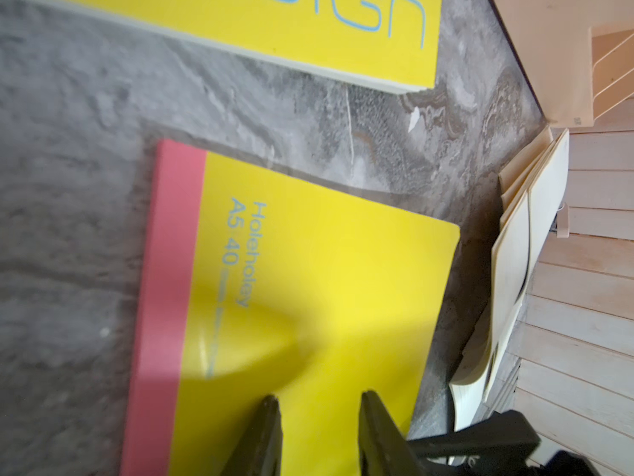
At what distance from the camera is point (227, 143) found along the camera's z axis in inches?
2.99

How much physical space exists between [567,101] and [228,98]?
1.194 ft

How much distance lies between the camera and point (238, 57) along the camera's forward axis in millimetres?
75

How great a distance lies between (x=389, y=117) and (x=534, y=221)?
0.695ft

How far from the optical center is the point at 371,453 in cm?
7.5

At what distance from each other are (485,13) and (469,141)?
0.071 metres

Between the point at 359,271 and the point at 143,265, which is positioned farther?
the point at 359,271

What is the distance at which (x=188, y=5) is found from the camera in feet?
0.190

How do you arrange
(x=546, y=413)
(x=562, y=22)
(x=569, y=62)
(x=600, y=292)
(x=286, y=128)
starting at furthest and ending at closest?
1. (x=546, y=413)
2. (x=600, y=292)
3. (x=569, y=62)
4. (x=562, y=22)
5. (x=286, y=128)

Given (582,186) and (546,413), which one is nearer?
(582,186)

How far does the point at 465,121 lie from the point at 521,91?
136mm

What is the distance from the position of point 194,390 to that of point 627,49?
1.435ft

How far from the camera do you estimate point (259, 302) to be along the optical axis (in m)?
0.088

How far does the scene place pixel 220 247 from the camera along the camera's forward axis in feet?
0.251

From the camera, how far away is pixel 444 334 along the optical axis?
0.223m

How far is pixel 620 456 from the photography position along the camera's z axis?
554 millimetres

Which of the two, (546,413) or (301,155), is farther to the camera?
(546,413)

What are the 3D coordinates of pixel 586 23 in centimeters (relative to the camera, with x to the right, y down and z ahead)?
(16.7, -12.4, 17.8)

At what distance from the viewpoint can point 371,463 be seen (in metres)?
0.077

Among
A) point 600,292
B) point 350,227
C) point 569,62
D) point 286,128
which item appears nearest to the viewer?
point 286,128

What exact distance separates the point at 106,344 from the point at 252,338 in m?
0.037

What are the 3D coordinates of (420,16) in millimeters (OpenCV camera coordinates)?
(36, -72, 100)

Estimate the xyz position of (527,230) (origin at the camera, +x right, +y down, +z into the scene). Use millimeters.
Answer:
(175, -6, 237)
